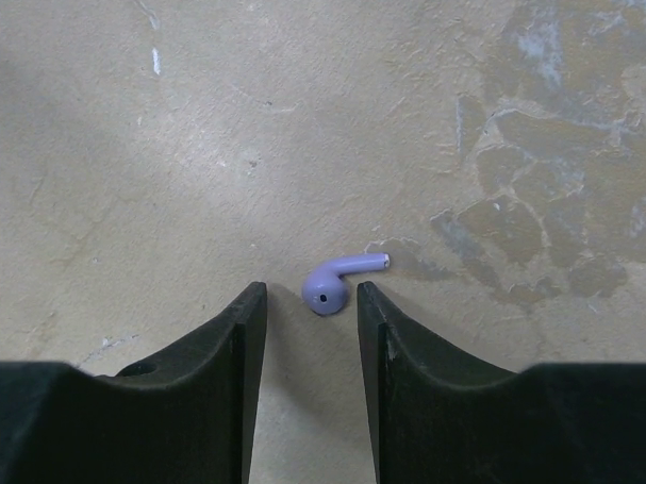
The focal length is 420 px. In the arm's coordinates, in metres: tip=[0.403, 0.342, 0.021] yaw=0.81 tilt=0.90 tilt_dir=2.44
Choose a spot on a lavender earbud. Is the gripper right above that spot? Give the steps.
Lavender earbud: at (325, 293)
Going straight down, the gripper lands at: (311, 289)
Offset right in the picture: about 0.004 m
Offset up in the picture: about -0.002 m
Picture right, in the arm's axes = (cos(yaw), sin(yaw)) = (cos(0.81), sin(0.81)) = (0.689, 0.724)
Picture up, in the arm's axes = (-sin(yaw), cos(yaw)) = (-0.724, 0.689)
Move = offset right * picture right + offset up * picture up = 0.004 * (0.689, 0.724) + (-0.002) * (-0.724, 0.689) = (0.004, 0.002) m
Target = tip + move = (0.403, 0.342) + (0.004, 0.002) = (0.407, 0.344) m
Distance to move = sqrt(0.004^2 + 0.002^2) = 0.004 m
Lined up (within 0.02 m)? 0.004 < 0.02, so yes
